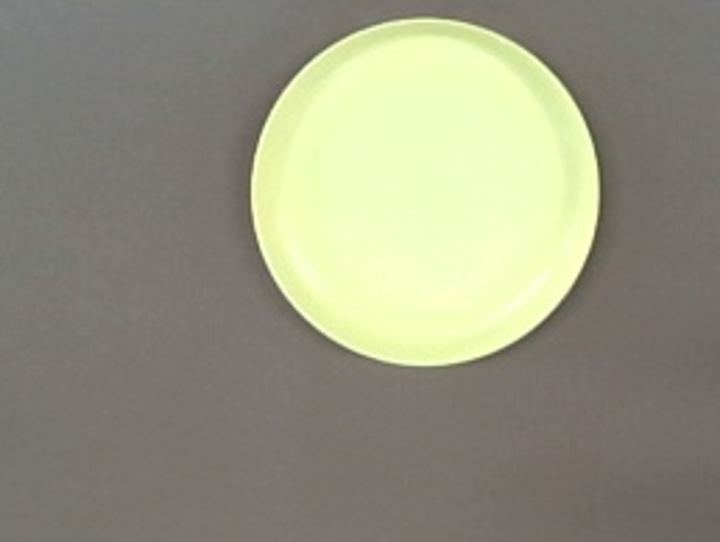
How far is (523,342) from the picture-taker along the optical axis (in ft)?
1.98

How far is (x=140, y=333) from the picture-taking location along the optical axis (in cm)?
62.1

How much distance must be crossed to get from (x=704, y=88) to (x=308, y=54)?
210mm

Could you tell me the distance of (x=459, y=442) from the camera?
0.62 meters

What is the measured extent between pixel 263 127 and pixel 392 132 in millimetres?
70

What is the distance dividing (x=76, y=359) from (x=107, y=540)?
11.4 centimetres

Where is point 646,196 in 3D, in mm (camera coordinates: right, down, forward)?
(155, -39, 583)

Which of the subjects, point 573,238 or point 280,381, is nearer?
point 573,238

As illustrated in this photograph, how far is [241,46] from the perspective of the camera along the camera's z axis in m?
0.59

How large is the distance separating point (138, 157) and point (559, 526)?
319 mm

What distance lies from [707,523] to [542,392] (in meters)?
0.12

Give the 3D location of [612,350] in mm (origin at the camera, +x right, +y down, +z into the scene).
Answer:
(141, 45, 600)

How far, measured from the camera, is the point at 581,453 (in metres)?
0.61

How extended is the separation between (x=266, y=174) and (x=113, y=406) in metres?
0.17

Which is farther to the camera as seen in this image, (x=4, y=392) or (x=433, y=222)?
(x=4, y=392)

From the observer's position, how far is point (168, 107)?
597 millimetres

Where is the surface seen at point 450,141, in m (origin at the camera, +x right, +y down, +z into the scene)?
(0.049, -0.069, 0.584)

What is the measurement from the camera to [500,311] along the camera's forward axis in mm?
596

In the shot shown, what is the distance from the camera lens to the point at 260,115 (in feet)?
1.95

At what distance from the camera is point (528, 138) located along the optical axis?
1.901ft
